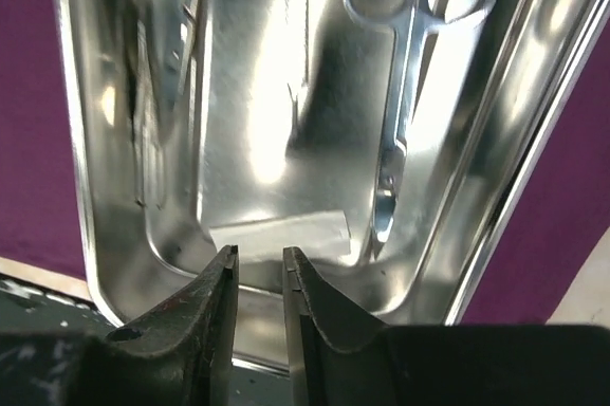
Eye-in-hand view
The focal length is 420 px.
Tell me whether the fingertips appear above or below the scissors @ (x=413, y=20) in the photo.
The fingertips appear below the scissors @ (x=413, y=20) in the photo.
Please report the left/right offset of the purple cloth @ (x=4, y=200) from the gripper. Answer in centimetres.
It's 15 cm left.
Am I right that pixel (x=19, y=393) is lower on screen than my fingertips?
Yes.
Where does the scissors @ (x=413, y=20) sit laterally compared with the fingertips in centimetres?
6 cm right, roughly.
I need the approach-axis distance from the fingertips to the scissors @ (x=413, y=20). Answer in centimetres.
Approx. 7 cm.
